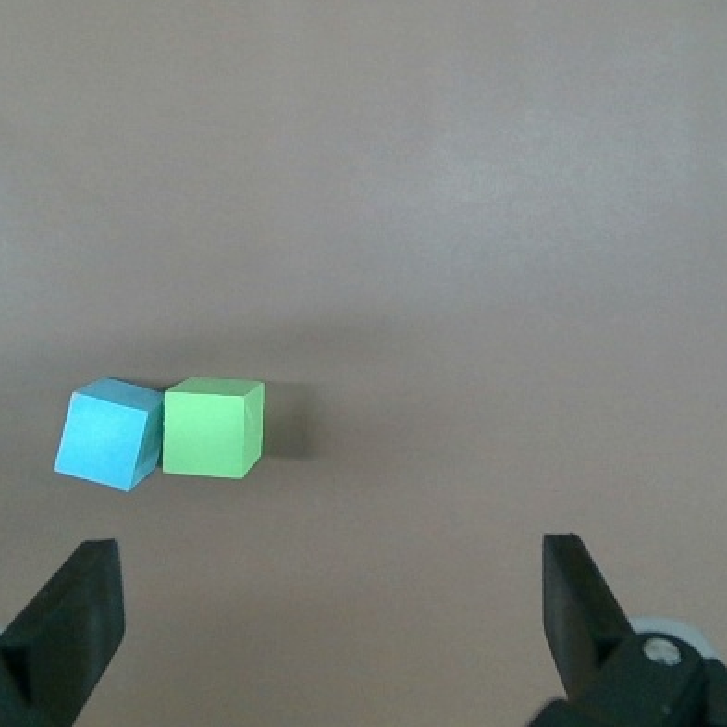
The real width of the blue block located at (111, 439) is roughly 2.8 inches.
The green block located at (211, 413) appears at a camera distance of 20.2 inches.
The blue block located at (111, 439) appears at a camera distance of 20.5 inches.
